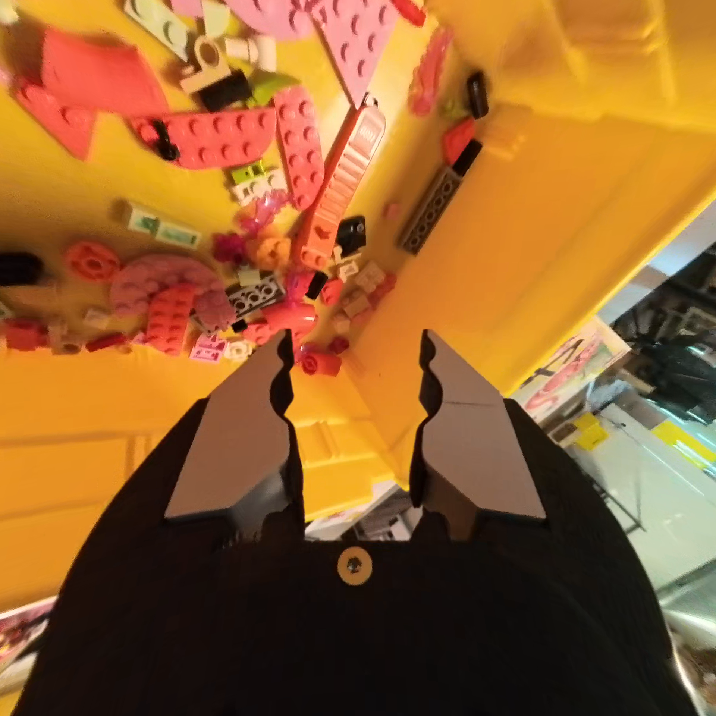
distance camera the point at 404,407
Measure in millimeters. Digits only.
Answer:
194
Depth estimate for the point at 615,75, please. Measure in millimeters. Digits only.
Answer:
101
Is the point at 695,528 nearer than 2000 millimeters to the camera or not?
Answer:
no
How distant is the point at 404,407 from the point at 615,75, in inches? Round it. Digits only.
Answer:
7
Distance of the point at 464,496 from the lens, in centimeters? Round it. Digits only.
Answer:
6
